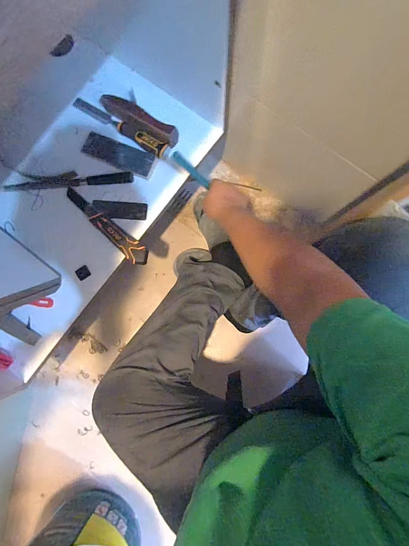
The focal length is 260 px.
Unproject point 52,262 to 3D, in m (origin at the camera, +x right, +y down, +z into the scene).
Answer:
(-0.362, -0.026, 0.621)

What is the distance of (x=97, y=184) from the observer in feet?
2.066

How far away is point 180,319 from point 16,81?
695 mm

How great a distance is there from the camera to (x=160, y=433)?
0.481 meters

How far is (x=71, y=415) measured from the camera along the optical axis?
0.769 m

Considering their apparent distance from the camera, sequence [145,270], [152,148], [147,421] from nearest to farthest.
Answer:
[147,421], [152,148], [145,270]

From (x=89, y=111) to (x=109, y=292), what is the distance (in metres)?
0.483

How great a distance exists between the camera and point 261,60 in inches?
16.83

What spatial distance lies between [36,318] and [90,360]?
217mm

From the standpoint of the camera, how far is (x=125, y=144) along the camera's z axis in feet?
2.052

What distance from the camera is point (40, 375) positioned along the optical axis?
2.517 ft

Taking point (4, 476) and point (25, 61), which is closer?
point (25, 61)

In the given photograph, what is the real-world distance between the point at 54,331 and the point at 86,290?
4.83 inches

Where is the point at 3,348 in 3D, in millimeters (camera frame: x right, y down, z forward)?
(-462, 173, 600)

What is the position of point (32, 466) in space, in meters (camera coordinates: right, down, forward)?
(-0.493, 0.556, 0.747)

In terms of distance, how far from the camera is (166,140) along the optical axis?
0.610 metres

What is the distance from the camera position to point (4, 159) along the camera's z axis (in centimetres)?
65.9

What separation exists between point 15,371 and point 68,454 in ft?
1.125

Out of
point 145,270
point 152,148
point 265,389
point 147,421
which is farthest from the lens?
point 145,270

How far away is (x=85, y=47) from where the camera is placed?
0.689 meters

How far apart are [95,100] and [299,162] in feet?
1.784

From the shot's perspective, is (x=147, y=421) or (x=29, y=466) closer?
(x=147, y=421)

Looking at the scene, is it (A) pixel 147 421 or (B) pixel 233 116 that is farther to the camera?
(B) pixel 233 116
